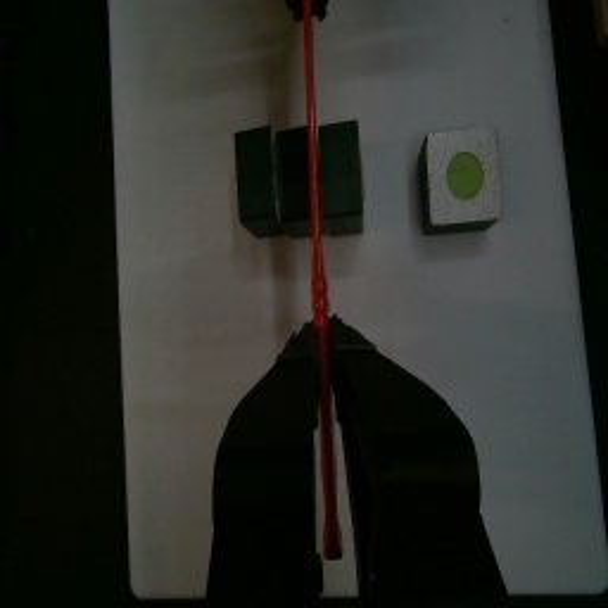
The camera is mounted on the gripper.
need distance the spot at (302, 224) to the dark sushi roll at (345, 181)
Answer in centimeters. 2.9 cm.
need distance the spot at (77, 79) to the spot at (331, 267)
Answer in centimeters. 19.8 cm.
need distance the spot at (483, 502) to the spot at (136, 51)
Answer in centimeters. 29.7 cm.
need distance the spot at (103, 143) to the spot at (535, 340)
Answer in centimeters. 27.9 cm.
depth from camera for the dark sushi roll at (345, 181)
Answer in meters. 0.181 m.
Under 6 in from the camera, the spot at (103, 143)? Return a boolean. False
